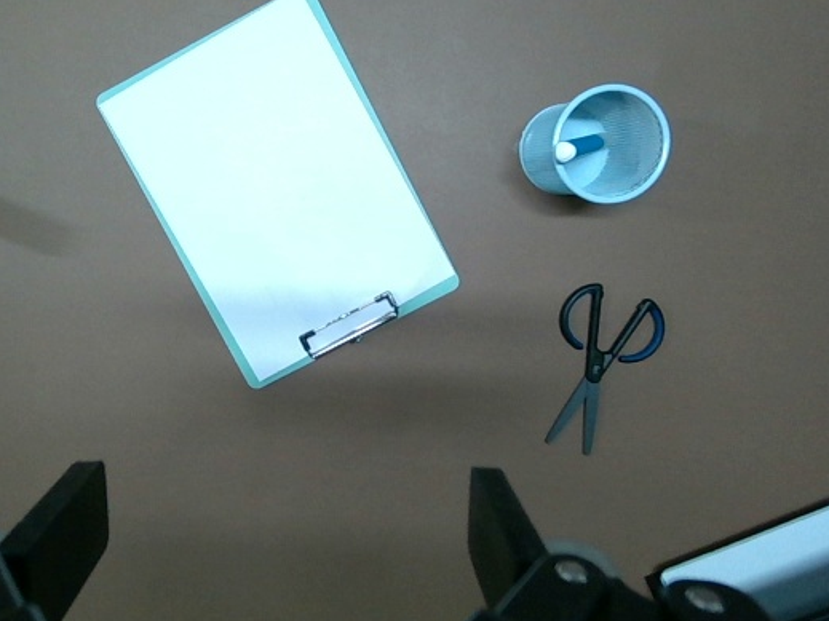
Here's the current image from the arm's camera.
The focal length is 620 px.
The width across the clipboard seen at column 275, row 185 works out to 22 cm.
